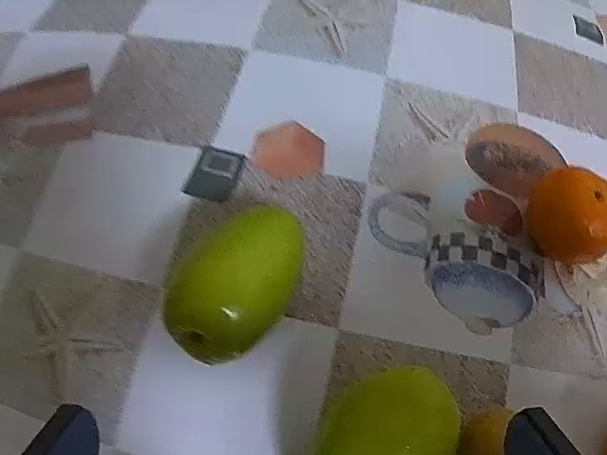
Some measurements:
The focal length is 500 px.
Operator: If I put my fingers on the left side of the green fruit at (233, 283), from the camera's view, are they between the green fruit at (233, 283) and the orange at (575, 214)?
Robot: no
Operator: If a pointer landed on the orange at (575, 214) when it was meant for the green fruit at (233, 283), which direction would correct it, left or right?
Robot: left
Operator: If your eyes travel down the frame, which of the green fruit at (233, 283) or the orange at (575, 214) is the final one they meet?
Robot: the green fruit
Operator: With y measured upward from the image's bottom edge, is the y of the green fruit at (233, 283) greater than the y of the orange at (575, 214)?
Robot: no
